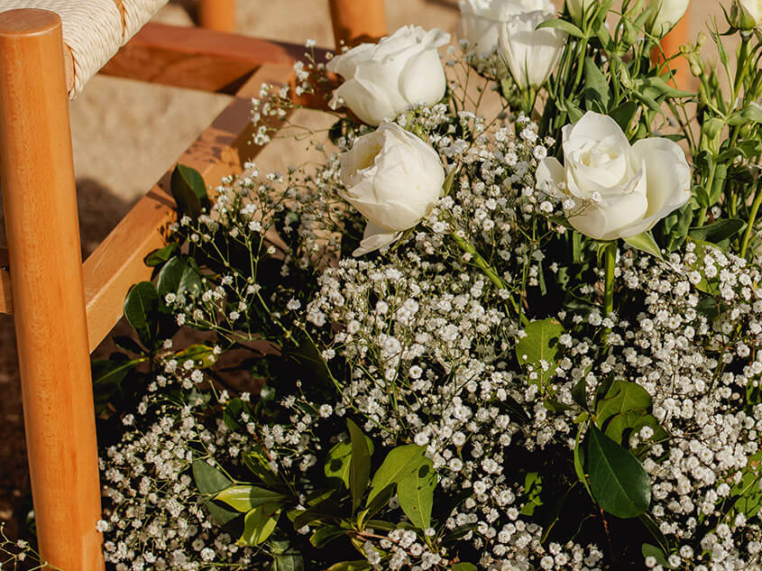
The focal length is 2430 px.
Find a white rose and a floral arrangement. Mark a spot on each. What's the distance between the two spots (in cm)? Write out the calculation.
White rose: pixel (616, 179), depth ≈ 137.6 cm
Floral arrangement: pixel (590, 409), depth ≈ 147.6 cm
Difference in the image plane ≈ 14.2 cm
Depth difference = 147.6 − 137.6 = 10.0 cm
Distance = √(difference in the image plane² + depth difference²) = √(14.2² + 10.0²) = 17.4 cm
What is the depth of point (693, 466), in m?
1.426
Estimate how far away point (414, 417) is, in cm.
147.4
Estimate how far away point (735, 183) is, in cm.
153.6
